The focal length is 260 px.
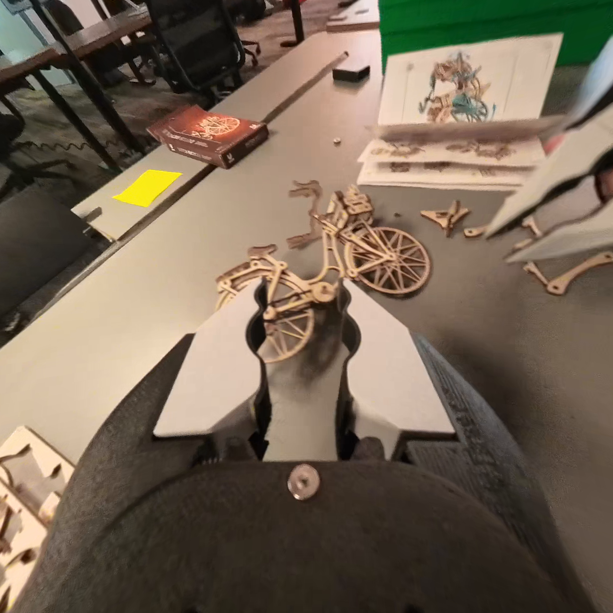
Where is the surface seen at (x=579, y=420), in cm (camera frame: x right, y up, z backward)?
(15.2, -6.3, -14.3)

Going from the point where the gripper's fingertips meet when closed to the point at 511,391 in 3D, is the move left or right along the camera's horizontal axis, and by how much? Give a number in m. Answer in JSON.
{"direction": "right", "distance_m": 0.125}

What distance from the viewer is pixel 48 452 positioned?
19.1 cm

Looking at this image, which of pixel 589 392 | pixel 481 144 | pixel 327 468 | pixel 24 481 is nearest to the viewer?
pixel 327 468

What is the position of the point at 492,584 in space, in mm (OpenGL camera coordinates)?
(28, -42, -39)

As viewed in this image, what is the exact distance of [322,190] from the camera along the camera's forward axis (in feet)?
0.971

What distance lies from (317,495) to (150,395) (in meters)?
0.052

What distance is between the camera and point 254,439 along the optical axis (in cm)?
17.1

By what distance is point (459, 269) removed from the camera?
8.20 inches

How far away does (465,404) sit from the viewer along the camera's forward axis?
6.9cm

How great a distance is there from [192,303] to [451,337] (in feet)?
0.729

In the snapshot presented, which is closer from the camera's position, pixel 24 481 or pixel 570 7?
pixel 24 481

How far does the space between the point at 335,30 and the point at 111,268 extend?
2.420 feet

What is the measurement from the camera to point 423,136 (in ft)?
0.902

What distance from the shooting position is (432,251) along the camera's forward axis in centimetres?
22.3

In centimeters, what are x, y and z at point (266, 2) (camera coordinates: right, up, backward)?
(-65.9, 501.0, -423.3)

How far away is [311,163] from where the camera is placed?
33.3 cm

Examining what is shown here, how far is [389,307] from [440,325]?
3.8 cm

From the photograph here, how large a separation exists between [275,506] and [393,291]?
17.6cm

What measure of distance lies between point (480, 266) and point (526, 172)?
0.408 feet

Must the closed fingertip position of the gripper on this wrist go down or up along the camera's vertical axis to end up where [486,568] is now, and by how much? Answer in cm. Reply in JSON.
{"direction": "down", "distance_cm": 5.6}

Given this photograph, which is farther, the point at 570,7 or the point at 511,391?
the point at 570,7

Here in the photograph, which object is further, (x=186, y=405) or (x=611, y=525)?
(x=611, y=525)

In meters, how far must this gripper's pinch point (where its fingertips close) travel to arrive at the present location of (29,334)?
0.315

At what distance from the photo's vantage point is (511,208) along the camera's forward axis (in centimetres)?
15.2

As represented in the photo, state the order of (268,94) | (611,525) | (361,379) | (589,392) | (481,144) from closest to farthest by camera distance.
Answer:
1. (361,379)
2. (611,525)
3. (589,392)
4. (481,144)
5. (268,94)

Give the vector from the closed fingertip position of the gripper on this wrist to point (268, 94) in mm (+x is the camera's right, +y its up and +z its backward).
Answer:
(-71, 383, -330)
